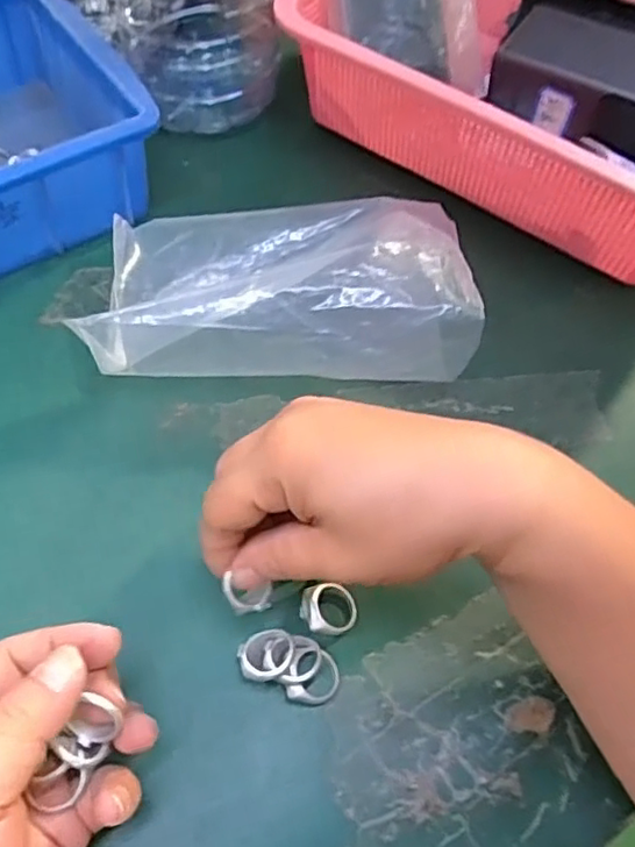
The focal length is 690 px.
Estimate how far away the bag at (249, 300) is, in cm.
36.7
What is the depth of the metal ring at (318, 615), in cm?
30.3
